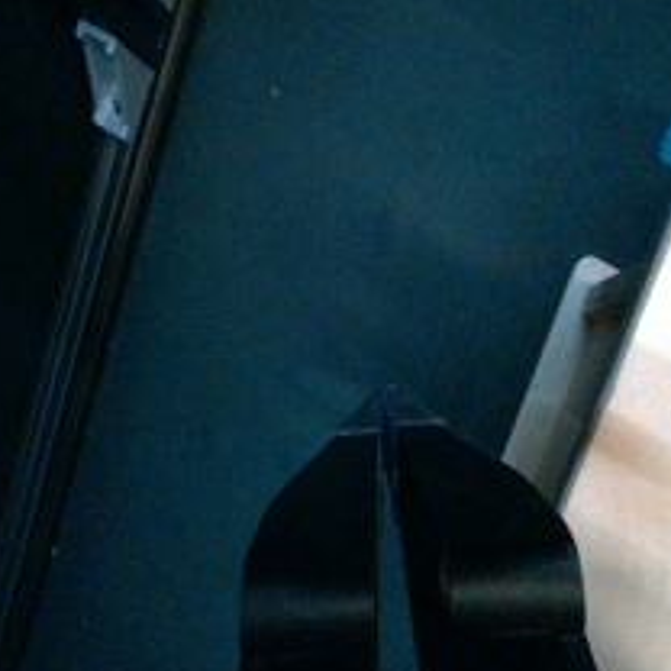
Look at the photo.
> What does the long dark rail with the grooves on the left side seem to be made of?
Probably dark metal
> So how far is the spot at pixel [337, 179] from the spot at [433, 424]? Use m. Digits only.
0.155
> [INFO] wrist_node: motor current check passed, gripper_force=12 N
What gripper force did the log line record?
The log line recorded a gripper force of 12 N.
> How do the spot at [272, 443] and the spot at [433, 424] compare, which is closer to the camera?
spot at [433, 424]
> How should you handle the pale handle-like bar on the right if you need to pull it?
Open your jaws, close them gently around the bar, and pull slowly and steadily.
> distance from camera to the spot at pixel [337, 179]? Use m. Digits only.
0.250
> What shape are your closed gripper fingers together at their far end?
Tapered to a point
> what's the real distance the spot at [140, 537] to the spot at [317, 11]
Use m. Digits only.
0.225
